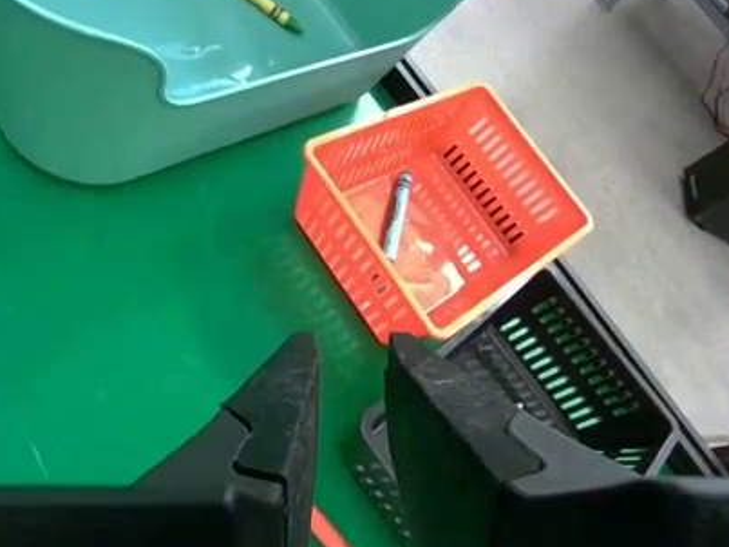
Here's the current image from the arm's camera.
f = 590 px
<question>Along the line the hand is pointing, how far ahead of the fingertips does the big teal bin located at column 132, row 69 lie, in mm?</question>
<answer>116 mm</answer>
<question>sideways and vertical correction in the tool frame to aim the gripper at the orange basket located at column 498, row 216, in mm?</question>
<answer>right: 112 mm, then down: 49 mm</answer>
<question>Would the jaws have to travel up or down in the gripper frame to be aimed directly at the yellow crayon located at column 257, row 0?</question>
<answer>up</answer>
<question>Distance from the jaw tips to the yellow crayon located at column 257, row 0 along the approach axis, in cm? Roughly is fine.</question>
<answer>33 cm</answer>
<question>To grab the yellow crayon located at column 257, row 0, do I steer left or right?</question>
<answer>left</answer>
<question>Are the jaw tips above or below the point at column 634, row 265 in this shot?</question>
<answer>below</answer>
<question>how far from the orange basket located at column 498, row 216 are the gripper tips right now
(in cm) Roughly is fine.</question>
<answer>30 cm</answer>
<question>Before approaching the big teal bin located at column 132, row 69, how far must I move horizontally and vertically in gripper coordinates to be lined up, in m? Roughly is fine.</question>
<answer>left: 0.07 m, then up: 0.05 m</answer>
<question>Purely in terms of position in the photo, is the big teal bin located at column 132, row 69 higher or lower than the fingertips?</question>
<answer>higher</answer>
